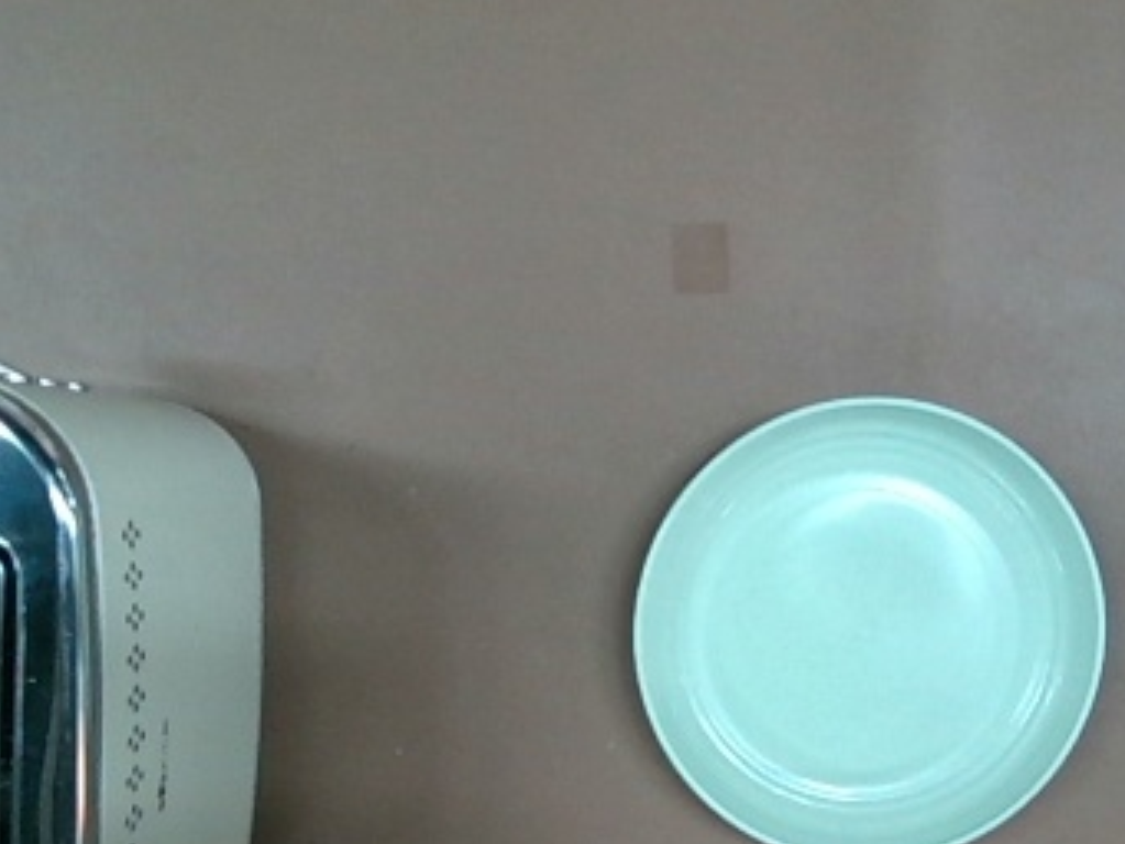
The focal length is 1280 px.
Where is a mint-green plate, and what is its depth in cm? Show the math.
Pixel: (869, 631)
Edge pixels: (635, 631), (1103, 631)
Apparent size = 1103 - 635 = 468 px
Actual size ≈ 20.1 cm
Distance from the camera = focal length · actual size / apparent size = 1280 · 20.1 / 468 = 55.0 cm
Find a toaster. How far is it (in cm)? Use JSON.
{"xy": [18, 562], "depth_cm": 37.0}
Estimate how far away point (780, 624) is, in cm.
55.6
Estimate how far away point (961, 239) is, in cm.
54.8
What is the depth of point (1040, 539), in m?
0.548
